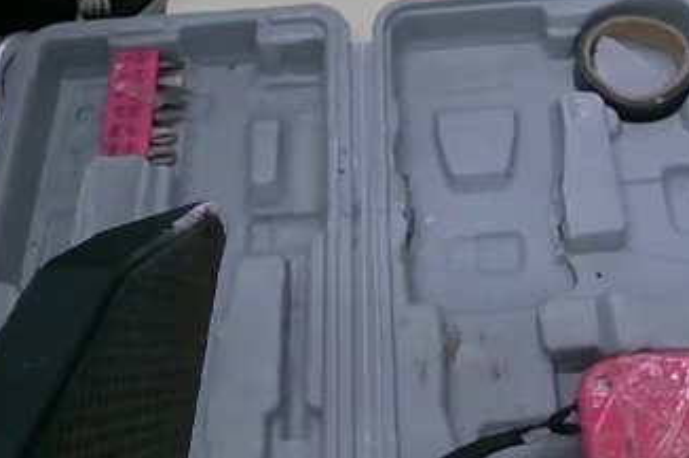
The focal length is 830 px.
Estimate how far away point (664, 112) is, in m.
0.276
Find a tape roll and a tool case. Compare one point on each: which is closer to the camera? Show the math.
Tape roll: at (637, 60), depth ≈ 28.7 cm
Tool case: at (419, 296), depth ≈ 25.5 cm
Compare the depths: 25.5 < 28.7
Closer to the camera: tool case
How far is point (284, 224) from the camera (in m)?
0.270
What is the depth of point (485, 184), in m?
0.273
